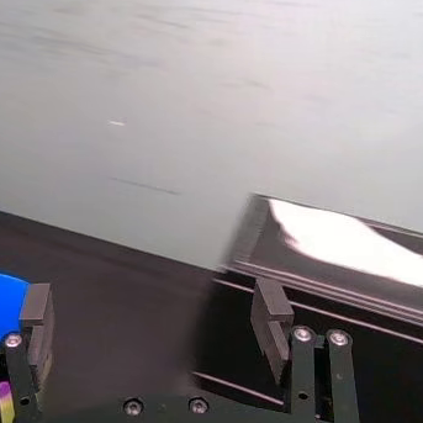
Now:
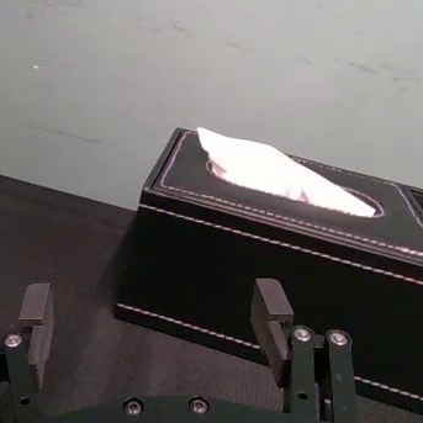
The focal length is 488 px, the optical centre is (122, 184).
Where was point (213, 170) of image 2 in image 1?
[287, 241]
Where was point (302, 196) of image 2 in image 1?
[388, 272]
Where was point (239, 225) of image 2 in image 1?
[319, 304]
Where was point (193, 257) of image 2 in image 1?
hidden
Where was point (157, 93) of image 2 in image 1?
[235, 146]
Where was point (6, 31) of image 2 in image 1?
[89, 91]
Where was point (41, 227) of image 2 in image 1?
[121, 289]
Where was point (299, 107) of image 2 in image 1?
[385, 159]
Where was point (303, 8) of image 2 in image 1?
[386, 58]
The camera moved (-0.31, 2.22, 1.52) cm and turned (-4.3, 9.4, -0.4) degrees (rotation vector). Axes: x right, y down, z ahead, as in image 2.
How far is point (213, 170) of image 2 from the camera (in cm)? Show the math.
Same point in image 1: (287, 241)
Lens distortion: small
Without the rotation = (287, 241) rotated by (4.3, -9.4, 0.4) degrees = (201, 203)
Parallax in y = 203 - 170 = 33 px
Pixels from centre = 203 - 184 = 19 px
Depth = (focal length * move down - pixels from centre * move ahead) / parallax = (488 * 2.22 - 19 * 1.52) / 33 = (1083.36 - 28.88) / 33 = 1054.48 / 33 = 32.0 cm
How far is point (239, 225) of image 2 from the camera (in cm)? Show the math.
Same point in image 1: (319, 304)
Lens distortion: small
Without the rotation = (319, 304) rotated by (4.3, -9.4, 0.4) degrees = (228, 262)
Parallax in y = 262 - 225 = 37 px
Pixels from centre = 262 - 184 = 78 px
Depth = (focal length * move down - pixels from centre * move ahead) / parallax = (488 * 2.22 - 78 * 1.52) / 37 = (1083.36 - 118.56) / 37 = 964.8 / 37 = 26.1 cm
